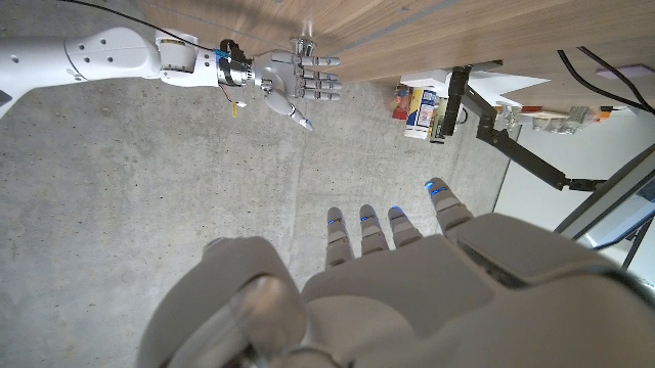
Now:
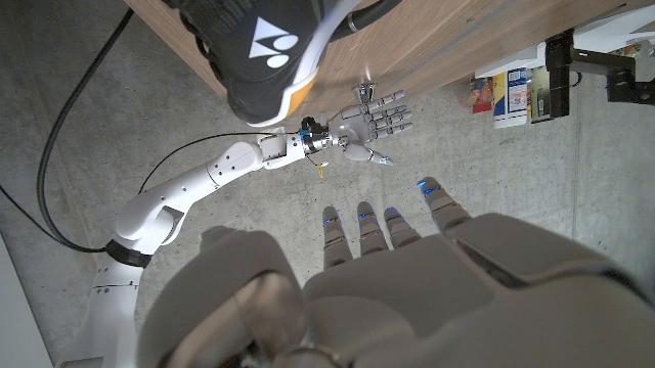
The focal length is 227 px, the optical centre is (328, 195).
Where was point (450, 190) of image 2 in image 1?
[361, 180]
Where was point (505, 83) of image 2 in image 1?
[419, 99]
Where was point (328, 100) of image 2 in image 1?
[262, 41]
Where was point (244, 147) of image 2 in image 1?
[132, 38]
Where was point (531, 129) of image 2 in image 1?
[428, 147]
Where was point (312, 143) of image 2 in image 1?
[229, 72]
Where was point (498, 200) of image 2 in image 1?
[393, 199]
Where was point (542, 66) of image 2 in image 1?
[446, 95]
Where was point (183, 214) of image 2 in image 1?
[10, 99]
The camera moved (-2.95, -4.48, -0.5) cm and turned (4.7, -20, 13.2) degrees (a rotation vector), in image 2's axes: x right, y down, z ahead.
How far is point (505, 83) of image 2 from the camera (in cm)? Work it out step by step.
Same point in image 1: (419, 99)
Lens distortion: small, but non-square pixels can throw off triangulation
Estimated depth: about 86.2 cm
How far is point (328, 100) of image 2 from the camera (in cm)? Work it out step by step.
Same point in image 1: (262, 41)
Lens distortion: small, but non-square pixels can throw off triangulation
Estimated depth: about 74.0 cm
